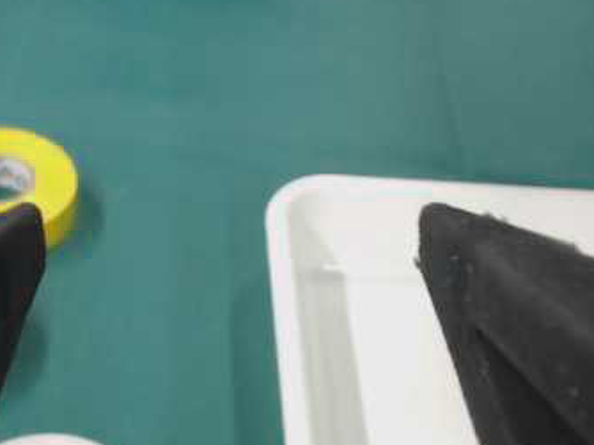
Q1. From where the camera sits, does pixel column 66, row 335 lie nearer than pixel column 197, row 137?
(A) Yes (B) No
A1. A

Q2. What's the camera depth reading for pixel column 273, row 139?
(A) 14.8 in (B) 23.4 in
A2. B

Q3. Distance from camera to pixel column 346, row 9 minus distance to pixel column 422, row 429: what is it?
(A) 15.1 in (B) 9.4 in (C) 24.5 in
A3. B

Q4. How far is pixel column 502, row 132 from where the picture was taken?
(A) 10.6 in (B) 16.2 in (C) 6.9 in (D) 24.6 in
A4. D

Q5. What distance separates pixel column 589, row 162 from the camera?
(A) 36.9 in (B) 85.0 in (C) 56.0 in (D) 24.3 in
A5. D

Q6. how far between pixel column 346, row 9 and pixel column 502, row 132
(A) 1.8 in (B) 5.4 in (C) 3.1 in
A6. B

Q7. Report the point-to-point distance between pixel column 66, row 335 and pixel column 273, row 139.
(A) 6.7 in (B) 11.3 in
A7. A

